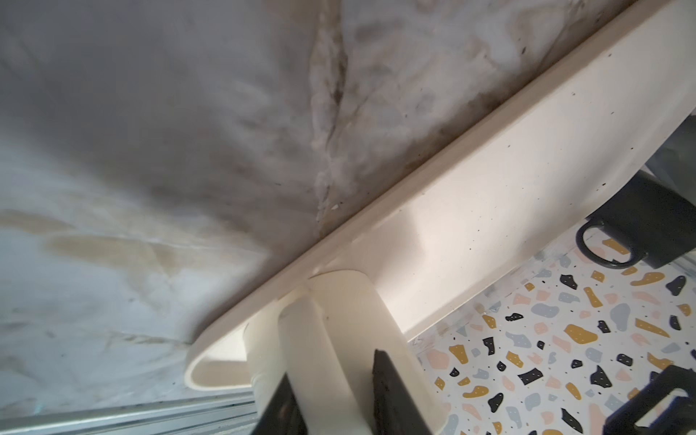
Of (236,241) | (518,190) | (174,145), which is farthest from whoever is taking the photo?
(518,190)

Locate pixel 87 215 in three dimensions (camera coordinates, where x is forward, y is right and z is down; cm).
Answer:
(6.2, -6.5, -0.3)

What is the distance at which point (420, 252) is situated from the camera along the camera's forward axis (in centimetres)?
16.6

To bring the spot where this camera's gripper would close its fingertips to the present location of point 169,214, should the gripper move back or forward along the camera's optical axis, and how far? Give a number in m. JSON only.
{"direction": "back", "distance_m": 0.022}

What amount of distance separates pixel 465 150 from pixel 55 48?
0.362ft

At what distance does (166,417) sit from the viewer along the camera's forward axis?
0.170m

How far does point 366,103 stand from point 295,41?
2.7cm

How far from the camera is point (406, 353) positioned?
100mm

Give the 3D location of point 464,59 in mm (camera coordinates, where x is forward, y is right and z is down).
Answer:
(81, 40, -53)

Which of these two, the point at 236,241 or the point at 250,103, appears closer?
the point at 250,103

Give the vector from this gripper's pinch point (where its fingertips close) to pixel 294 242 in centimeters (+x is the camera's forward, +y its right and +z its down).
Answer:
(1.0, -2.1, -4.5)

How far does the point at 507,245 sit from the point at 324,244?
0.253 m

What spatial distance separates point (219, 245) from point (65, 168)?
1.66 inches

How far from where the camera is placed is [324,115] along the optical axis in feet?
0.239

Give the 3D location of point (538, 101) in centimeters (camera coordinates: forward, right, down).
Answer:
(9.3, 7.4, -4.6)

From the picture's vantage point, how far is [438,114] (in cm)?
9.3

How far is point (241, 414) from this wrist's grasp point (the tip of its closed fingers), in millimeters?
226

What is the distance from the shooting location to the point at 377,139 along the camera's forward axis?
8.8 centimetres

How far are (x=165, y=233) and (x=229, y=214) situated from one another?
19mm

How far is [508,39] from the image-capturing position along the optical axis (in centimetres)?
8.4

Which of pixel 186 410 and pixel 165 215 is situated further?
pixel 186 410

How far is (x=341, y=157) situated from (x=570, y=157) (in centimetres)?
18.8

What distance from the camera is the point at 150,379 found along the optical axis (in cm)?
12.7

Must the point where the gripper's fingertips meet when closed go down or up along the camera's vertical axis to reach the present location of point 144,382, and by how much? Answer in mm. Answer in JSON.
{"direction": "down", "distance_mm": 23}

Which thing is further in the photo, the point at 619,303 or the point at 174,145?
the point at 619,303

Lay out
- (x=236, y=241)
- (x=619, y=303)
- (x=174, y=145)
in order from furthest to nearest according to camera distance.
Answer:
(x=619, y=303) > (x=236, y=241) > (x=174, y=145)

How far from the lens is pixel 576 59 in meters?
0.093
